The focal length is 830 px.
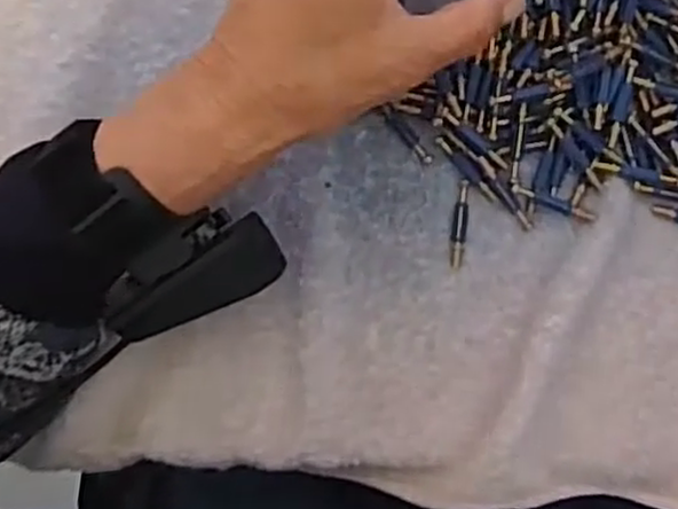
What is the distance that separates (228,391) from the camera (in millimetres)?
391

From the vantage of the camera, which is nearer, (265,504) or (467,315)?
(467,315)

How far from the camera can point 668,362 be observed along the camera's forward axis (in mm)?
365

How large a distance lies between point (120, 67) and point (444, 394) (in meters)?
0.211

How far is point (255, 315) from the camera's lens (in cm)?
39.2

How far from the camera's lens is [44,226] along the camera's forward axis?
1.039ft

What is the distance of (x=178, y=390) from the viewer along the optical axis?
1.301 feet

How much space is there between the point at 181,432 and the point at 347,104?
0.176 metres

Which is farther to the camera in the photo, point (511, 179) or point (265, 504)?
point (265, 504)

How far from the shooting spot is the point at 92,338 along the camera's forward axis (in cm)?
34.8

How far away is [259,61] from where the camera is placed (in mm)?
301

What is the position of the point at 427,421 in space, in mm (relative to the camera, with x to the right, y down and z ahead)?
(42, 75, 379)

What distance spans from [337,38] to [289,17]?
0.059 ft

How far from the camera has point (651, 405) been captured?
36.4 centimetres

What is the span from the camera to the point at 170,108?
1.036 ft

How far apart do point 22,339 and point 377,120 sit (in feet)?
0.567

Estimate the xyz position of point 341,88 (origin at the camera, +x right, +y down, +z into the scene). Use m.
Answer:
(0.003, -0.060, 0.304)

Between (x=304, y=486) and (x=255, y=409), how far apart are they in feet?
0.276

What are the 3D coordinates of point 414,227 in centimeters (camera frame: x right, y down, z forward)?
(3.6, -1.3, 38.3)

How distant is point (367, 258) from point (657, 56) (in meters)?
0.163
